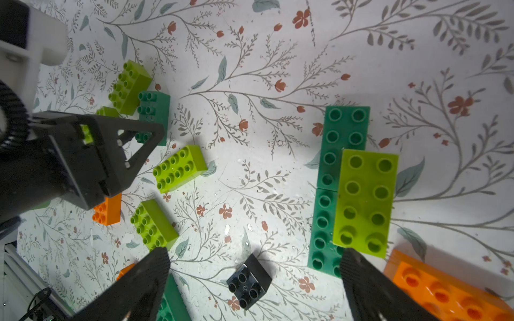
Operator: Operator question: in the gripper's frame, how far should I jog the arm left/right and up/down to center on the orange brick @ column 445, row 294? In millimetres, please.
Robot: 123 mm to the right, then 39 mm down
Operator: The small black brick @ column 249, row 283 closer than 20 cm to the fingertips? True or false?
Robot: true
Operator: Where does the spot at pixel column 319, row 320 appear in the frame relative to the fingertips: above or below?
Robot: below
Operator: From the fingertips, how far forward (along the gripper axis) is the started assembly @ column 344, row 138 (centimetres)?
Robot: about 6.6 cm
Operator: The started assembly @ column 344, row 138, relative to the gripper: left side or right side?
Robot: right
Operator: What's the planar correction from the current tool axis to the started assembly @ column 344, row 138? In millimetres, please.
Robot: 67 mm to the right, then 38 mm up
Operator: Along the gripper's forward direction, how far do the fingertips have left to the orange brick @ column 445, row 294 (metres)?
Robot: about 0.006 m
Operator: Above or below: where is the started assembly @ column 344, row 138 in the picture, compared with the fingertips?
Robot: above
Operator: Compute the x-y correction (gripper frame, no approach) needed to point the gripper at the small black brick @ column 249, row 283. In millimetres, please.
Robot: 7 mm to the left, then 95 mm down
